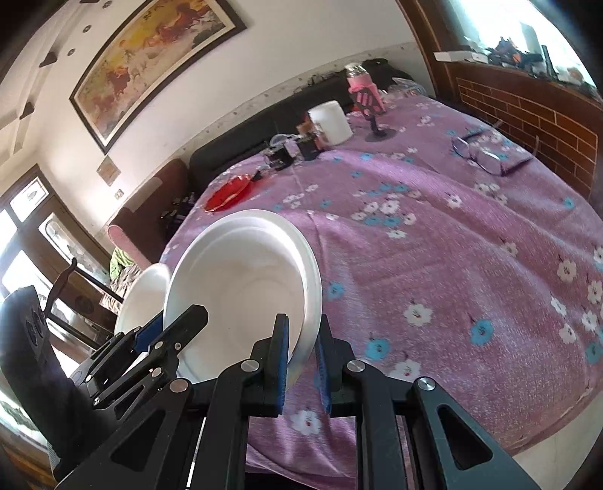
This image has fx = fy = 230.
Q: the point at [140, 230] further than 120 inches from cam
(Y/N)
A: N.
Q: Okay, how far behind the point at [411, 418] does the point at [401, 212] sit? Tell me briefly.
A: It's 8.7 inches deeper.
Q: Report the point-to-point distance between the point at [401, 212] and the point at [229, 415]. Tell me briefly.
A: Around 11.6 inches.
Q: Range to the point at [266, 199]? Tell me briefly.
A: It's roughly 19.4 inches from the lens.
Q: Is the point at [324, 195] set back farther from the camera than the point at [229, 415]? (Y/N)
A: Y.
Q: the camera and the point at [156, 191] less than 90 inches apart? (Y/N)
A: Y.
